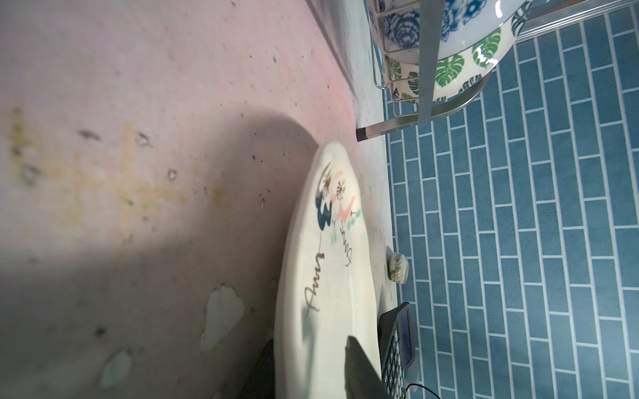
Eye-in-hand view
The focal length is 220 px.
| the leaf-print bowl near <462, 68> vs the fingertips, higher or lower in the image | Higher. |
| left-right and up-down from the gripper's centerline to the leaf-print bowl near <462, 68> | Right 13 cm, up 11 cm. |
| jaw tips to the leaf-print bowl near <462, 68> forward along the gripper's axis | 16 cm. |
